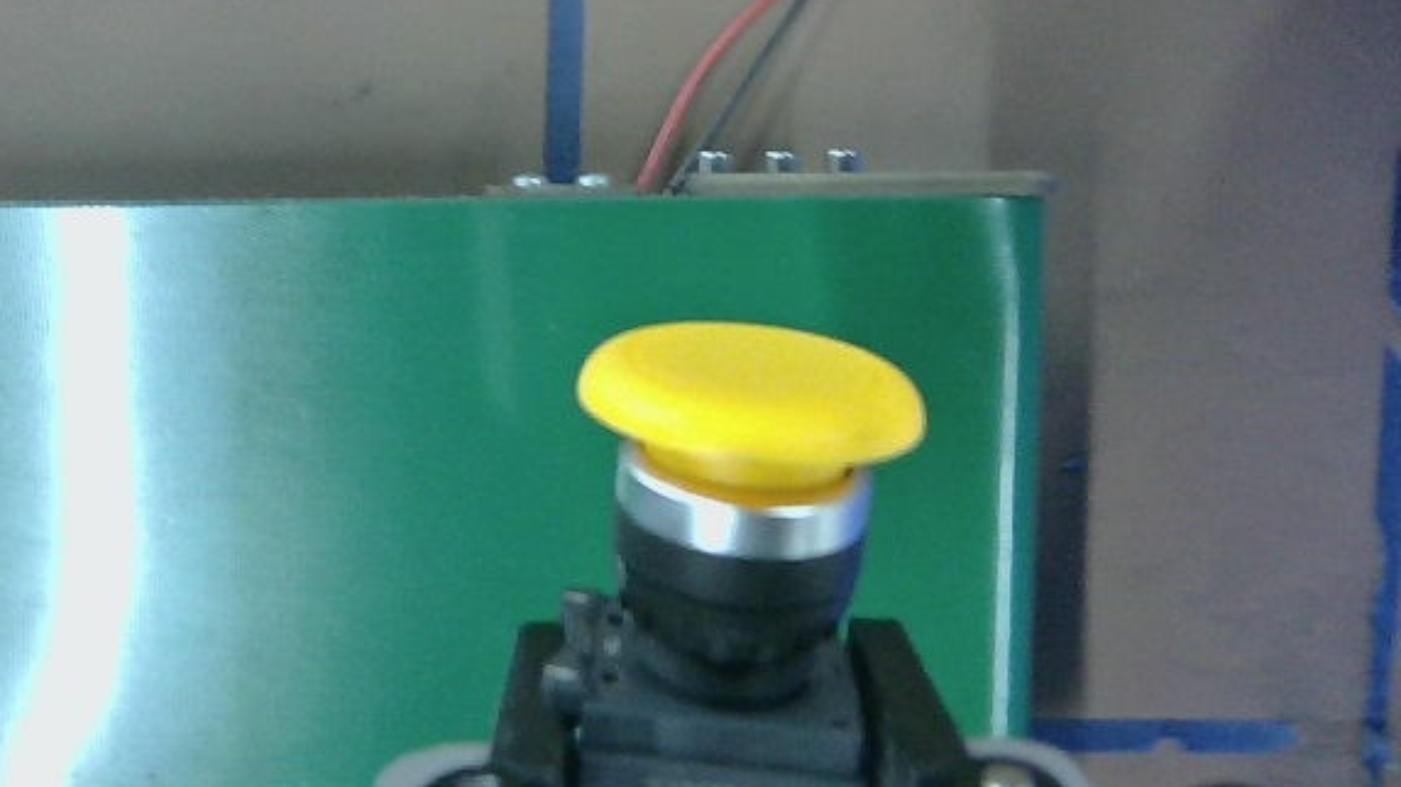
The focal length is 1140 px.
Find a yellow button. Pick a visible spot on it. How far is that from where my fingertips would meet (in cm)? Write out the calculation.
Where the fingertips would meet: pixel (707, 690), depth ≈ 16.0 cm
Yellow button: pixel (756, 414), depth ≈ 13.8 cm
Forward = object depth − fingertip depth = 13.8 − 16.0 = -2.2 cm
Right of the fingertips ≈ 0.4 cm
Down from the fingertips ≈ -4.2 cm
Distance = √(forward² + right² + down²) = √((-2.2)² + 0.4² + (-4.2)²) = 4.8 cm
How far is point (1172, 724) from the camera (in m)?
0.328
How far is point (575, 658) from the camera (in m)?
0.143
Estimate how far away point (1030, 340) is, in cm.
25.4
